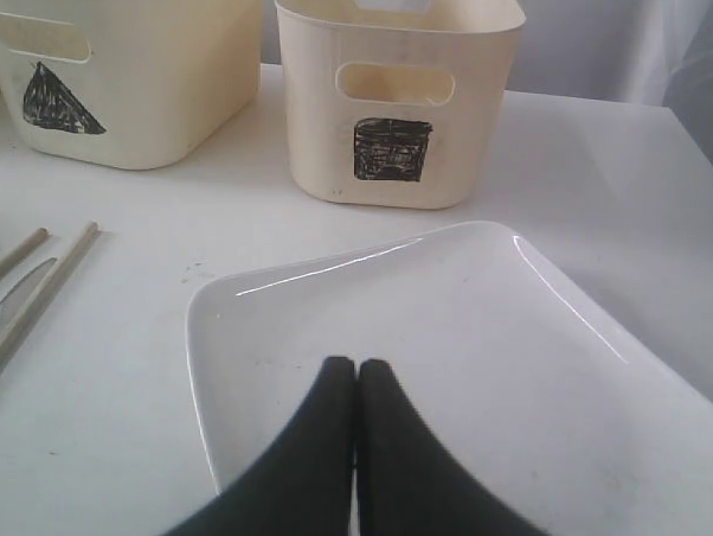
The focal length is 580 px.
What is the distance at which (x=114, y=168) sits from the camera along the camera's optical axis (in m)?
0.508

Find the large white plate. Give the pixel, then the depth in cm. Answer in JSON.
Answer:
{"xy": [476, 302], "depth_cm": 38.5}

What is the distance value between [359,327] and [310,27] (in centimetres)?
19.3

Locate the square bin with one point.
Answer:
[393,100]

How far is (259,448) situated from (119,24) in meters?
0.300

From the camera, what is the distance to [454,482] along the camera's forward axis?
75 millimetres

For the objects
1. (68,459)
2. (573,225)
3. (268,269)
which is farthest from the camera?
(573,225)

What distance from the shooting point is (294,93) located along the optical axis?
16.43 inches

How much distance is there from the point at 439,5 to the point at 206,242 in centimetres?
37.9

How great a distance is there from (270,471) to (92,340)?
0.301 m

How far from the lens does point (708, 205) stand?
1.663ft

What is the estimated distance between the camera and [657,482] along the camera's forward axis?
11.24 inches

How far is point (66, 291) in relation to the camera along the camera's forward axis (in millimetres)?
377

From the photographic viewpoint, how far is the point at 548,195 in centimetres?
50.8

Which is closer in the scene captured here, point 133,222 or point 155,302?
point 155,302

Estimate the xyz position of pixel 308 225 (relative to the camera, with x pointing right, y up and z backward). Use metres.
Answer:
(-0.037, 0.033, -0.450)

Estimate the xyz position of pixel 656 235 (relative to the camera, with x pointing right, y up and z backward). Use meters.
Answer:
(0.237, 0.026, -0.463)

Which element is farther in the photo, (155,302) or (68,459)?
(155,302)

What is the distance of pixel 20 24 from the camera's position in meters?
0.418
